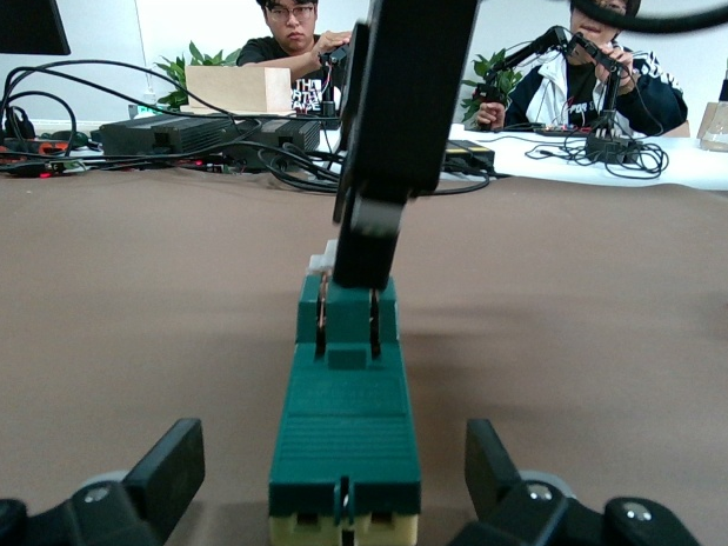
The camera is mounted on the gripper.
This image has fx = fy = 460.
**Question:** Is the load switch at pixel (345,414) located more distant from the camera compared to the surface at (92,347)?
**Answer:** No.

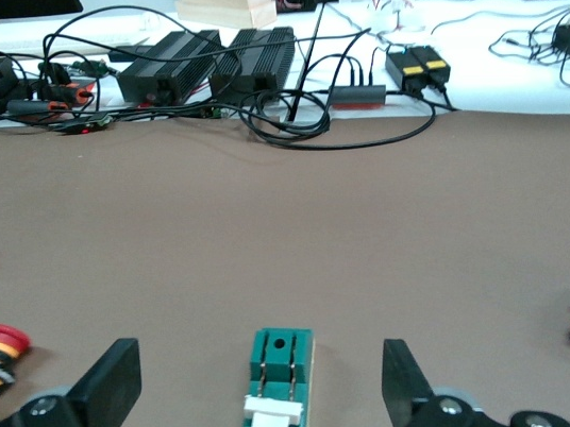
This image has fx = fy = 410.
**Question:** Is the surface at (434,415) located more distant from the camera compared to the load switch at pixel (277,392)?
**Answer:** No.

